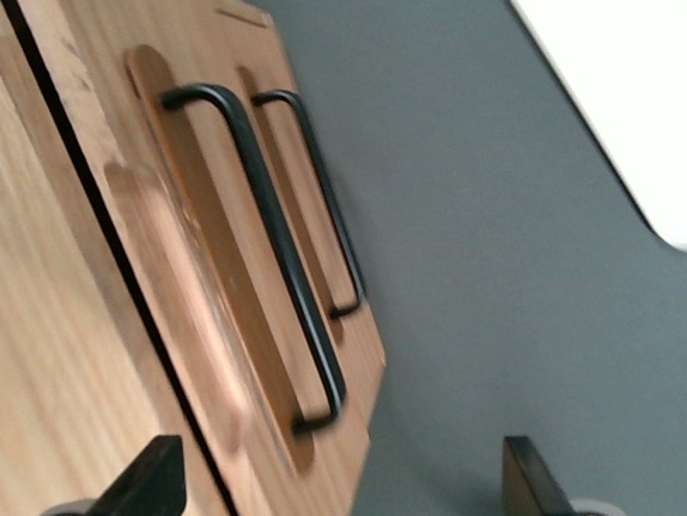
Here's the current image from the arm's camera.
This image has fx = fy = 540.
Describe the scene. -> A light wooden object with two black bar handles appears at an angle on the left, with a dark gap running along it. Behind it is a plain grey surface, with a bright white shape with a rounded corner at the upper right. Two dark gripper fingers show at the bottom edge.
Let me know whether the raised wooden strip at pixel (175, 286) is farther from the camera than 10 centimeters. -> Yes
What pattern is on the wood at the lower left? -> Light wood grain
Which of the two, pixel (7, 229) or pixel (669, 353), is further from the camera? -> Pixel (669, 353) is the more distant one.
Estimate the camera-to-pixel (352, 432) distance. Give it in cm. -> Close to 37.2 centimeters.
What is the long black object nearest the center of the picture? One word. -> Handle
